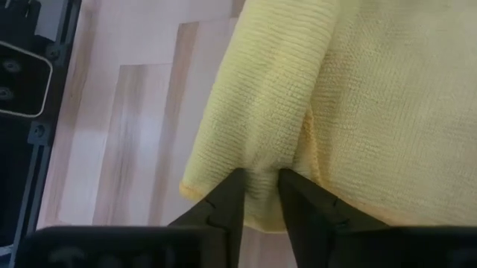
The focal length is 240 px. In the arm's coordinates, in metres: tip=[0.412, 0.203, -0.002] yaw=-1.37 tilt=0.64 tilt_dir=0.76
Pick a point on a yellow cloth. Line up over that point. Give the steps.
Yellow cloth: pixel (341, 104)
Spot straight below the gripper: (262, 176)
Offset right in the picture ≈ 0.035 m
Offset up in the picture ≈ 0.031 m
Picture right, in the arm's axes = (cos(yaw), sin(yaw)) = (cos(-1.37), sin(-1.37)) = (0.199, -0.980)
Picture up, in the arm's axes = (-sin(yaw), cos(yaw)) = (0.980, 0.199)
Move = offset right × picture right + offset up × picture up = 0.035 × (0.199, -0.980) + 0.031 × (0.980, 0.199) = (0.037, -0.028) m
Goal = tip + move = (0.412, 0.203) + (0.037, -0.028) = (0.449, 0.175) m
Distance to move = √(0.037² + (-0.028)²) = 0.046 m
Already lined up (within 0.02 m)? 0.046 ≥ 0.02, so no
